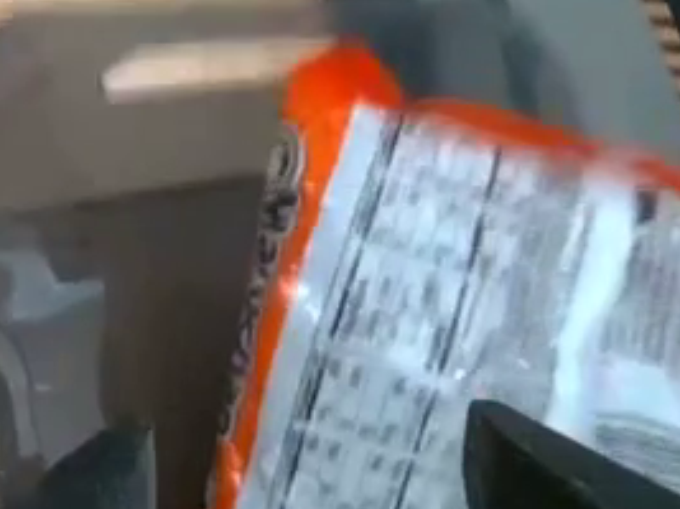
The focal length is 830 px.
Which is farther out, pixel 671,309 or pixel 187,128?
Pixel 187,128.
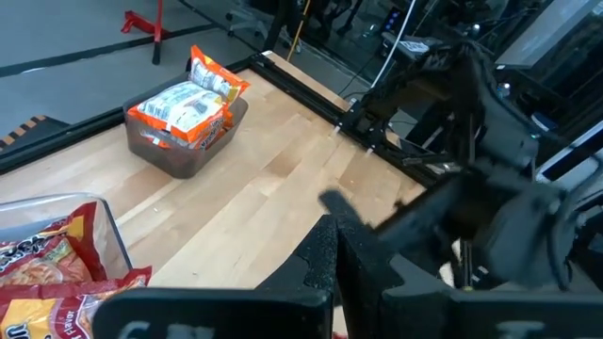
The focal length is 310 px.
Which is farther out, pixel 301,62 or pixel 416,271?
Pixel 301,62.
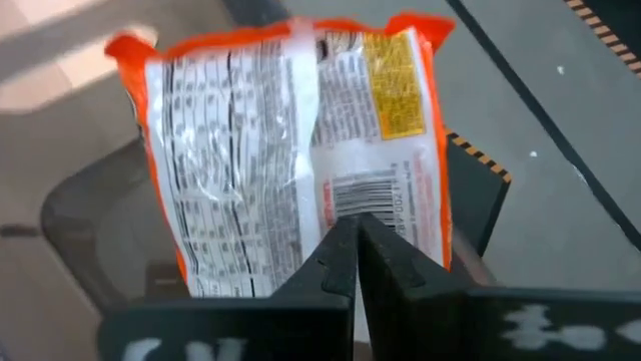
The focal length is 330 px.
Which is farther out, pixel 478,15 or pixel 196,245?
Pixel 478,15.
